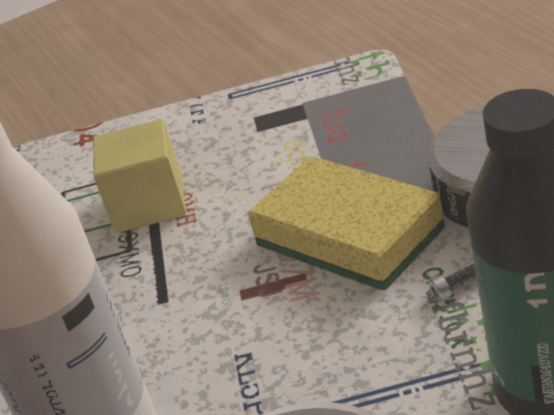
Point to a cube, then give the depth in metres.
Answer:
[138, 176], 0.710 metres

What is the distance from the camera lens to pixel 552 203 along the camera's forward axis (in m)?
0.476

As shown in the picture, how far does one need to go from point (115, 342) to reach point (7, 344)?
0.050 m

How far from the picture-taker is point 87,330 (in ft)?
1.681

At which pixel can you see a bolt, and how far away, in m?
(450, 282), 0.621 m

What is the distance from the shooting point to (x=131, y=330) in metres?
0.658

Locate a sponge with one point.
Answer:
[347, 221]

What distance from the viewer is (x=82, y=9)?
3.265 feet

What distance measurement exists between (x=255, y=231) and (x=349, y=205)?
0.193 feet

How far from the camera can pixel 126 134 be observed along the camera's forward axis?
2.410 feet

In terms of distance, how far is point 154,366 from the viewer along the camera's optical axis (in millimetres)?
631

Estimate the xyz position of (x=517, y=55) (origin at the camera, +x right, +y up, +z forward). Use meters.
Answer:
(0.159, 0.101, 0.796)

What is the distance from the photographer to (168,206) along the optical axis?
2.378 ft

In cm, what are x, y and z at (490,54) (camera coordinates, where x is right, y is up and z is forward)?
(14.2, 10.2, 80.5)

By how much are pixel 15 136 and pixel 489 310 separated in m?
0.443

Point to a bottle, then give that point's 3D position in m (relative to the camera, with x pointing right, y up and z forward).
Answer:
(20,263), at (-0.102, -0.022, 0.481)

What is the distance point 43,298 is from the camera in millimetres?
491

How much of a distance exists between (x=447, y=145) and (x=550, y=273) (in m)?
0.193
